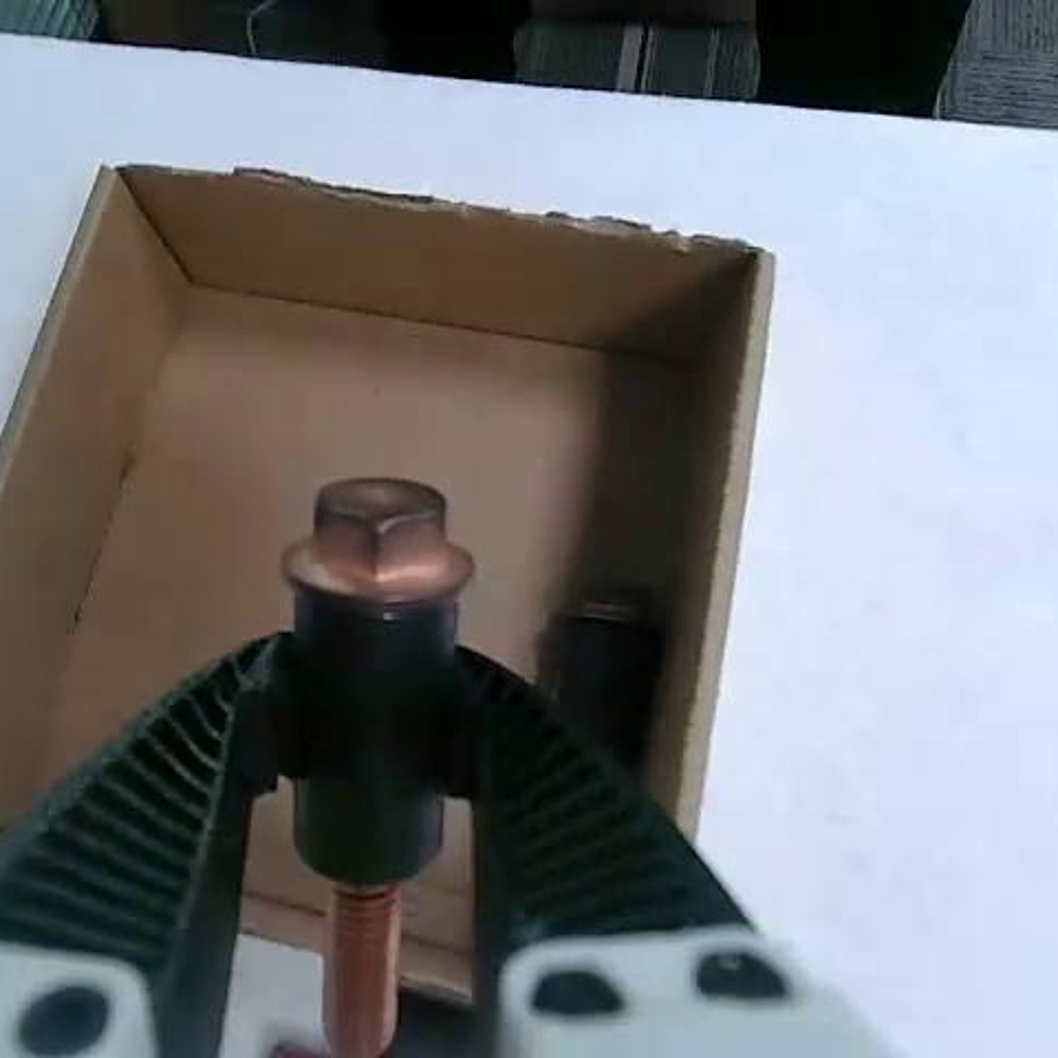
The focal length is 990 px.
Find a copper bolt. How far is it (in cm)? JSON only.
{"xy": [366, 915], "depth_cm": 14.0}
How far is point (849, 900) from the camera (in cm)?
21.2
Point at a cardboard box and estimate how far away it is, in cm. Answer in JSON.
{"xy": [258, 336], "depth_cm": 27.2}
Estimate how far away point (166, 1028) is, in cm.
7.7
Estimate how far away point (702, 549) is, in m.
0.206
